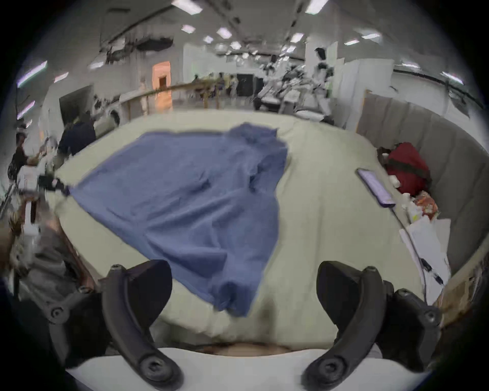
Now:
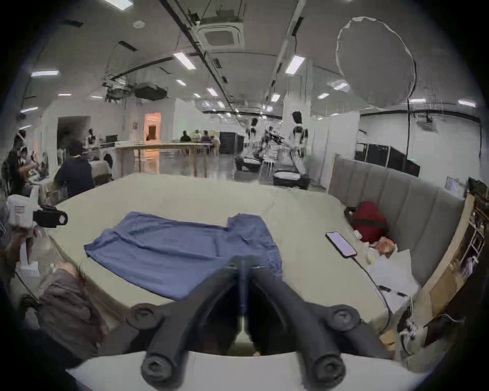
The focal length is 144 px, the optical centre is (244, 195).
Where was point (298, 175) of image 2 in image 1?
[322, 115]
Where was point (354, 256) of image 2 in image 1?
[392, 207]
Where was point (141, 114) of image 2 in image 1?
[148, 67]
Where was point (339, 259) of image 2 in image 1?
[375, 207]
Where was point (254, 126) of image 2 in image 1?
[272, 63]
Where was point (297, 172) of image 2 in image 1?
[321, 112]
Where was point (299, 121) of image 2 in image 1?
[324, 58]
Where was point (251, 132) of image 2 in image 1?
[270, 69]
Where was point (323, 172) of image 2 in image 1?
[349, 118]
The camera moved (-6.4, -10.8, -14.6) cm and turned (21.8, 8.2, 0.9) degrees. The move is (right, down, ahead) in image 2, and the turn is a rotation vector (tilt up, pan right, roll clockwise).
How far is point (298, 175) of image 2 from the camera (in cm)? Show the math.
Same point in image 1: (322, 115)
Lens distortion: too large to triangulate
Depth by eye ~ 255.1 cm
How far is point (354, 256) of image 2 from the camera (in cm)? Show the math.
Same point in image 1: (392, 207)
Lens distortion: too large to triangulate
Depth by eye ~ 41.6 cm
